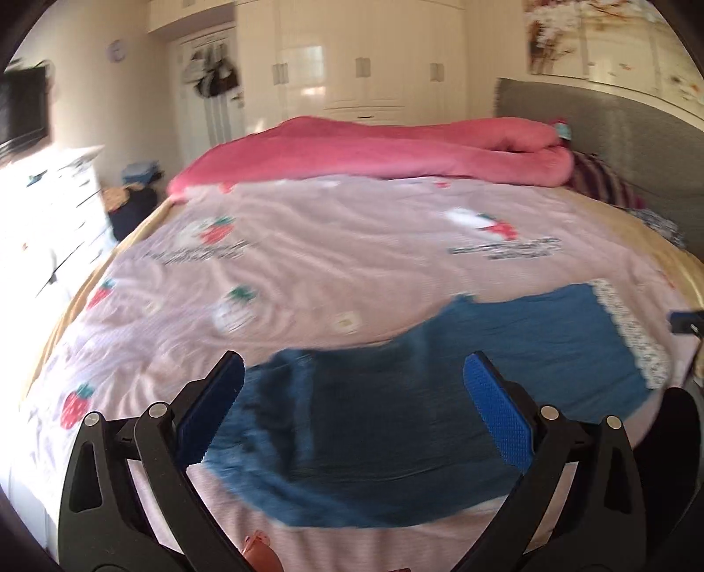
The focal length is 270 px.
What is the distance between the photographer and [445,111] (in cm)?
239.7

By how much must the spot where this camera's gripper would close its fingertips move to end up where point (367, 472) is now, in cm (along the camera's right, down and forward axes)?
(1.1, 9.7, 2.2)

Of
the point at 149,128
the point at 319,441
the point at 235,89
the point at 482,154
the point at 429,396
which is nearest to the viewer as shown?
the point at 319,441

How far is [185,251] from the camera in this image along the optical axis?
457 millimetres

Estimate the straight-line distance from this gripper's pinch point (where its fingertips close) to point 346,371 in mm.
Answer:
100

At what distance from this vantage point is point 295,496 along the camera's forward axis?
0.14 m

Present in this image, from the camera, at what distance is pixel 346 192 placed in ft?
2.09

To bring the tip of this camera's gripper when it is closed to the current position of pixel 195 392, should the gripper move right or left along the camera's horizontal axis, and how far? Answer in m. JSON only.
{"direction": "left", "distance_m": 0.052}

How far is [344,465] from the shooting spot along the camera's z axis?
0.16 meters

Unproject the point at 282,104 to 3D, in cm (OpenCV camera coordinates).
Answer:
(-66.5, -170.4, 216.0)

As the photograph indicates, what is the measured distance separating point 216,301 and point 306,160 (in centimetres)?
53.9

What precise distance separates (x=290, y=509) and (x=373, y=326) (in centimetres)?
21.4

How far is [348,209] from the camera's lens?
55.9cm

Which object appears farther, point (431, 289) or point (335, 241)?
point (335, 241)

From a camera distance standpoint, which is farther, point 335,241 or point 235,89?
point 235,89

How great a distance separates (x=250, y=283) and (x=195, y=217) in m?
0.39

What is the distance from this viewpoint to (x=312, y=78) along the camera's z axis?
2.04m

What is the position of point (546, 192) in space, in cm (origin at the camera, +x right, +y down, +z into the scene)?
(65.7, -29.9, 70.5)

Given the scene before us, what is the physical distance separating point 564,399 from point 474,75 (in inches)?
126.92

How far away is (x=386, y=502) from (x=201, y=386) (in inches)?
5.83

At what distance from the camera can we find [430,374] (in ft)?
0.72

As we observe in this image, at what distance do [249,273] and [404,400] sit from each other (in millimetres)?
291

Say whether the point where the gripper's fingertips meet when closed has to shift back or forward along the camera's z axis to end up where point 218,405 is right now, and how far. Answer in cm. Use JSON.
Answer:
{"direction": "back", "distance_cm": 5.0}

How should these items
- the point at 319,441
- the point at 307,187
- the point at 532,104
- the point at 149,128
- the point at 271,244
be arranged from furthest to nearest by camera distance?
the point at 149,128
the point at 532,104
the point at 307,187
the point at 271,244
the point at 319,441

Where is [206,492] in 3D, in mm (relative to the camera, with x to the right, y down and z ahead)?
(-118, 171, 145)

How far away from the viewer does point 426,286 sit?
35.9 centimetres

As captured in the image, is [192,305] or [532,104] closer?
[192,305]
